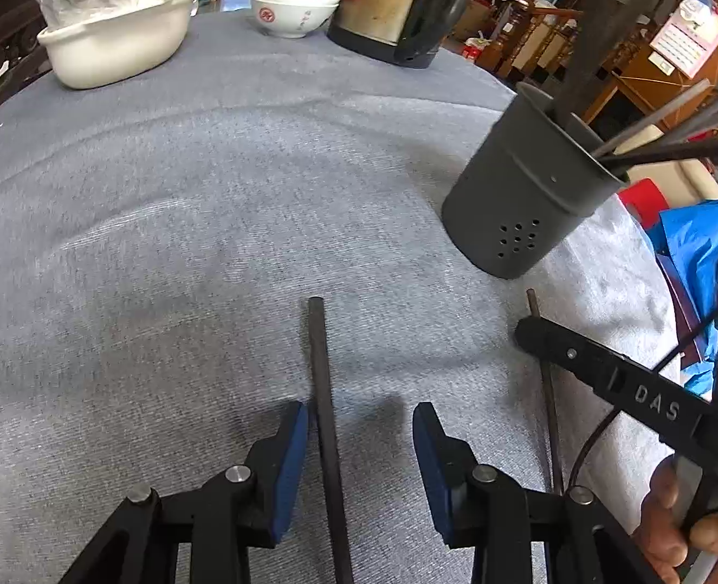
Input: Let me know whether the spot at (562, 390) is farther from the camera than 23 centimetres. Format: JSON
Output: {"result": false}
